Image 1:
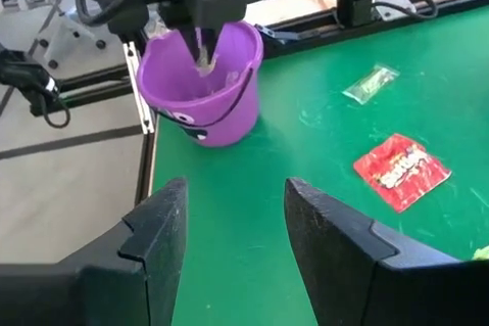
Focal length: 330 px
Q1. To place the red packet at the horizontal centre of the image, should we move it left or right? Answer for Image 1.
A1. left

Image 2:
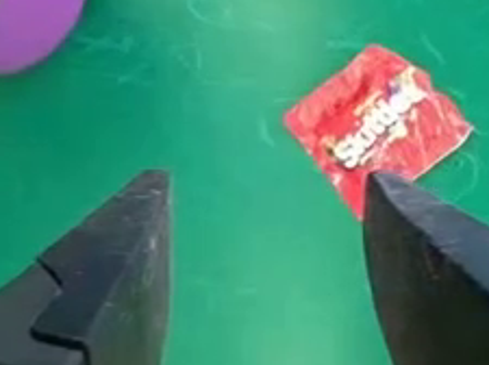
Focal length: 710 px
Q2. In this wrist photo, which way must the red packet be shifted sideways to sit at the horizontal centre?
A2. left

